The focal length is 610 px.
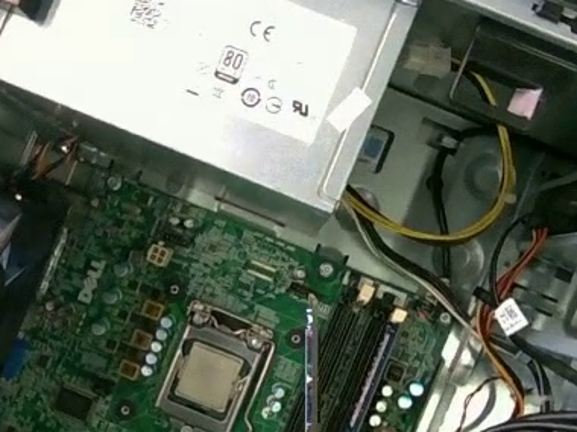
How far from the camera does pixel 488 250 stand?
352 mm

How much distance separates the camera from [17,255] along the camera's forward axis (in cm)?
27.2

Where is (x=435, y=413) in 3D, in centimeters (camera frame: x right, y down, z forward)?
(8.5, 11.4, 34.2)

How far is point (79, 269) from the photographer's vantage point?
1.123 feet

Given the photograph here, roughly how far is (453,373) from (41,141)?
0.26 m

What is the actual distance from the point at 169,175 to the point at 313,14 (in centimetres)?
16.1

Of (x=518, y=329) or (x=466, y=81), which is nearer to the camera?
(x=466, y=81)

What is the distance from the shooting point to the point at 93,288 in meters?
0.34

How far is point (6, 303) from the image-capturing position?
27.6cm

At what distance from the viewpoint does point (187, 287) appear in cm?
34.1

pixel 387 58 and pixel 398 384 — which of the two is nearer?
pixel 387 58

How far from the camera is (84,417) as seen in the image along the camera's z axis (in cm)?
33.3

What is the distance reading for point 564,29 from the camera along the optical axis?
20.0cm

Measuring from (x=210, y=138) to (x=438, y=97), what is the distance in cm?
18.3

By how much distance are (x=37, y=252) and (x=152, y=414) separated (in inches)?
4.56

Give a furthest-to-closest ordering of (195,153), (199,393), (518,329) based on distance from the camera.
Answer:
1. (199,393)
2. (518,329)
3. (195,153)

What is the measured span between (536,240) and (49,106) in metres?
0.24

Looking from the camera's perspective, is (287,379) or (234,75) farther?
(287,379)

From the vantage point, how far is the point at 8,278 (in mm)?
269

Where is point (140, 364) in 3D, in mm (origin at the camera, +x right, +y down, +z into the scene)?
(-84, 85, 336)

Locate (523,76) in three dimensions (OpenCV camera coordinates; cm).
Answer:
(7.9, -4.7, 20.9)

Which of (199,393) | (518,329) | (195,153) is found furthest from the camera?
(199,393)

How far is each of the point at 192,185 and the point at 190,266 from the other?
0.05m
